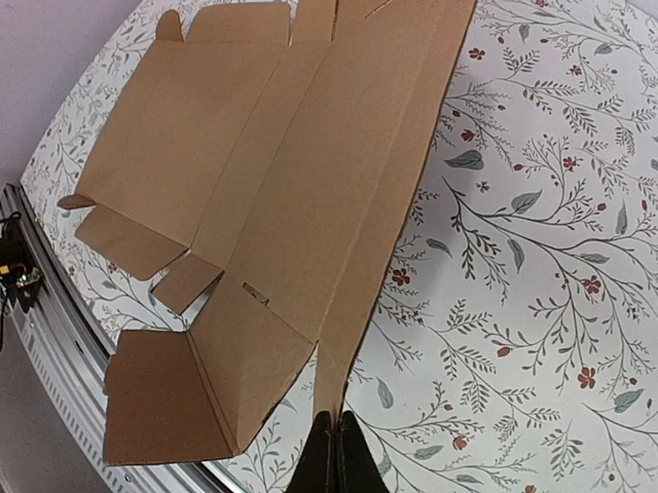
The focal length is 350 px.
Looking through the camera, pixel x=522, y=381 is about 23.0 centimeters away.
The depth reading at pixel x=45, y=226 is 41.9 centimeters.
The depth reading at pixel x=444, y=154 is 28.5 centimeters.
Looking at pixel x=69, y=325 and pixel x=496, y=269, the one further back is pixel x=69, y=325.
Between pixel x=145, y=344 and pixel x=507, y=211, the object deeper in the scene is pixel x=507, y=211.
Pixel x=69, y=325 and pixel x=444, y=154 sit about 48.2 centimeters from each other.
